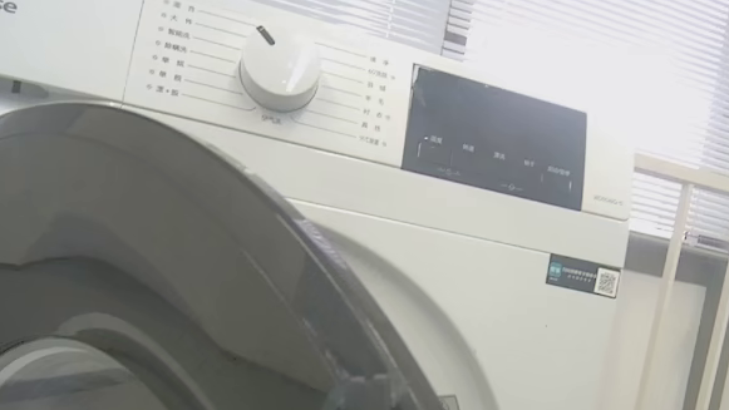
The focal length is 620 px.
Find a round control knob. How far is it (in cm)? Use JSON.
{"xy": [277, 54], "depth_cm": 39.9}
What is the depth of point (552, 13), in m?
1.352
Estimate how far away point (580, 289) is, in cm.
47.6
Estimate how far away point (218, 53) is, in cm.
40.0
